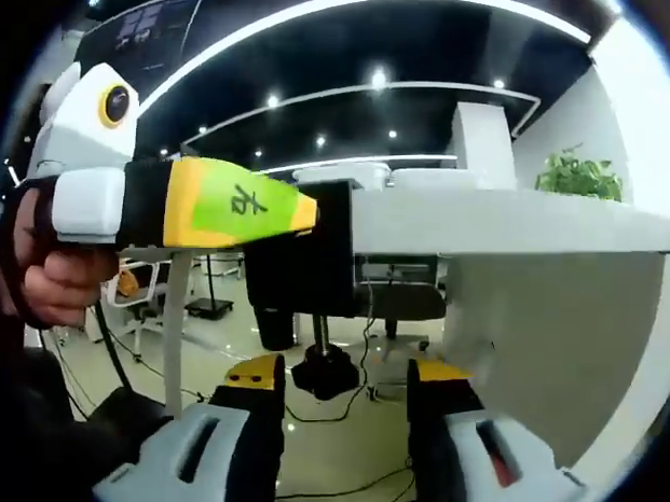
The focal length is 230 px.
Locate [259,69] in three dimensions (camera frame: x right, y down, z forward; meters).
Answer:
(-1.067, -2.443, 2.216)

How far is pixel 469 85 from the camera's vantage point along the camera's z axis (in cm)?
208.3

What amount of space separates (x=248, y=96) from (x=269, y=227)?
12.731 ft

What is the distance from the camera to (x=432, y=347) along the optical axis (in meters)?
1.222

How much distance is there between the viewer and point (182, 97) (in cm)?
233.7

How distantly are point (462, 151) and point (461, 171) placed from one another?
2.521 meters

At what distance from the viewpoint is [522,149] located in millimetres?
2823

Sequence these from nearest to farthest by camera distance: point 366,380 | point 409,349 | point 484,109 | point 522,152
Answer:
point 366,380
point 409,349
point 484,109
point 522,152

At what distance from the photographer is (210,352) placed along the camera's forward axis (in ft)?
4.035

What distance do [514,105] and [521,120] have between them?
47.1 centimetres

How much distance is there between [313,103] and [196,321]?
359.2 cm

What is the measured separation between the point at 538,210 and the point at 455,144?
3807 millimetres

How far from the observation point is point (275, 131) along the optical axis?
4065 mm

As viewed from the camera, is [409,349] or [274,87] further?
[274,87]

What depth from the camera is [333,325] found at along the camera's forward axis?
1.681 metres

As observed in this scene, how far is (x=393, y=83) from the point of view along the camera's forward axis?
237.3 centimetres

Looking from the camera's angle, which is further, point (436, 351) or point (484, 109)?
point (484, 109)

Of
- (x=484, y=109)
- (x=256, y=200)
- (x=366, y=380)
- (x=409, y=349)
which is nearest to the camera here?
(x=256, y=200)

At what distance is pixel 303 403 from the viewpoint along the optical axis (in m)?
0.831

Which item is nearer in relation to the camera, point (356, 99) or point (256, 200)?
point (256, 200)

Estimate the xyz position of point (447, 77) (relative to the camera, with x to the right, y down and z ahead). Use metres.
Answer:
(1.517, -2.433, 2.173)

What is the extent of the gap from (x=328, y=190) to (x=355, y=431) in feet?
2.963

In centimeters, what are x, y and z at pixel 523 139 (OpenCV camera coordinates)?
(342.2, -205.8, 269.3)
